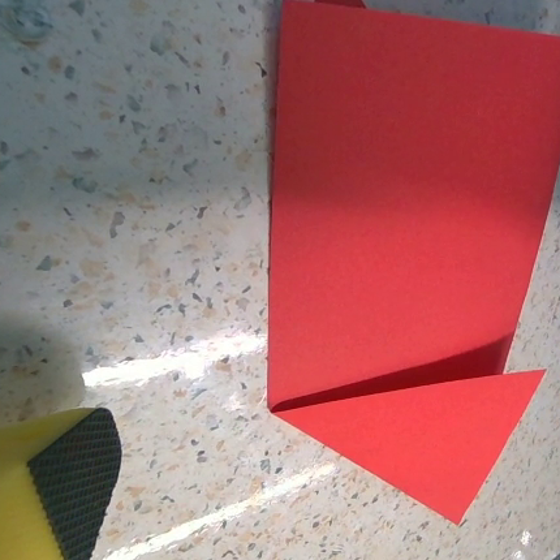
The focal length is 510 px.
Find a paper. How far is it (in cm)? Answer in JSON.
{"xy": [422, 126], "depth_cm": 13.3}
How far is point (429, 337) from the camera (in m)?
0.161
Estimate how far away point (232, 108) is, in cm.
10.4
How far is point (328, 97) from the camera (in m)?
0.115
